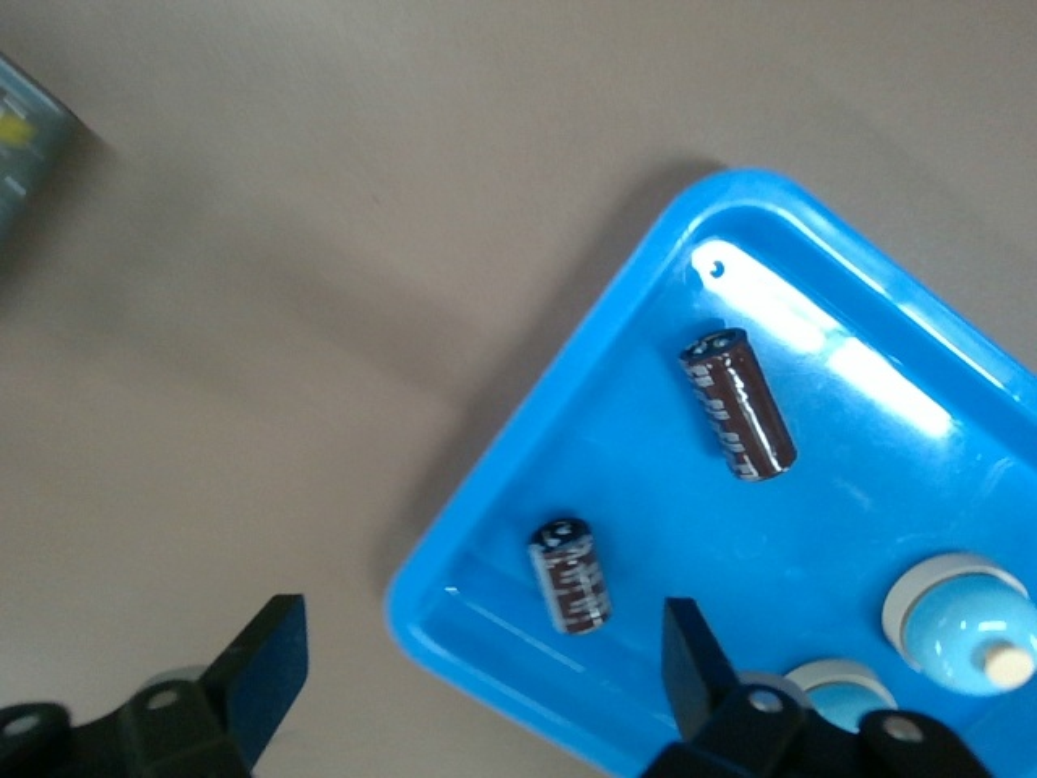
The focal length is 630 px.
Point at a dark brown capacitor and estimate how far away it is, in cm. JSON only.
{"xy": [721, 365], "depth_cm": 25.2}
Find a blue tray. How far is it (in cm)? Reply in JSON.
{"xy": [909, 412], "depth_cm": 28.4}
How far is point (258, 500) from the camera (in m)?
0.306
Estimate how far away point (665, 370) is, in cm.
28.0
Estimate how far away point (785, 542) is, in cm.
30.5
